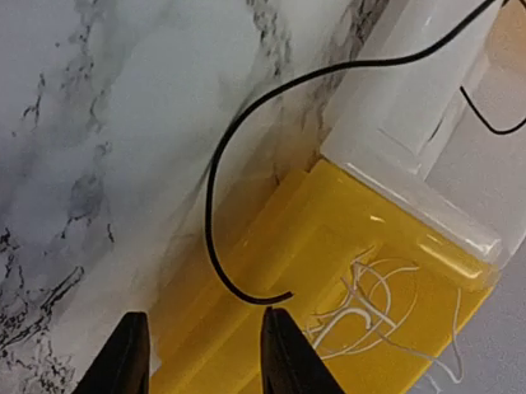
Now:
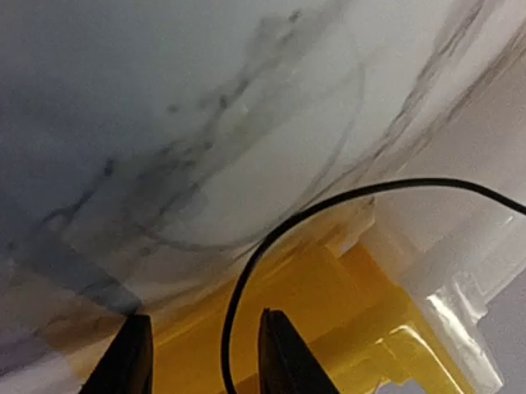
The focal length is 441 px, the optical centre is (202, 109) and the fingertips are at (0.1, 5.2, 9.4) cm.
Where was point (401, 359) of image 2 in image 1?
[357, 224]
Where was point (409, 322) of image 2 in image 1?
[340, 186]
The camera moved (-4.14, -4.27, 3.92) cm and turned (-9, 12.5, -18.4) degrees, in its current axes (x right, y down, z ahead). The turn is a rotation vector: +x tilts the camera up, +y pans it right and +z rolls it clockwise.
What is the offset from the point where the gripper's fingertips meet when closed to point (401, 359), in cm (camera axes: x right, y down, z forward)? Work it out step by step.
Same point in image 1: (357, 224)
Lens distortion: too large to triangulate
Depth by eye ≈ 8.9 cm
Right of the camera ≈ 4.9 cm
Down from the camera ≈ 6.2 cm
From the fingertips = (right, down, depth) - fingertips = (4.9, 6.2, 8.9) - (0.1, 5.2, 9.4) = (4.8, 1.0, -0.5) cm
If I closed now, would that point be between the fingertips? maybe
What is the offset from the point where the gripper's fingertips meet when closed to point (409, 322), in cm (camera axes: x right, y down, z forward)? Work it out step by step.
Same point in image 1: (340, 186)
Lens distortion: too large to triangulate
Depth by eye ≈ 8.6 cm
Right of the camera ≈ 4.8 cm
Down from the camera ≈ 4.9 cm
From the fingertips = (right, down, depth) - fingertips = (4.8, 4.9, 8.6) - (0.1, 5.2, 9.4) = (4.7, -0.3, -0.8) cm
If I closed now, would that point be between the fingertips? maybe
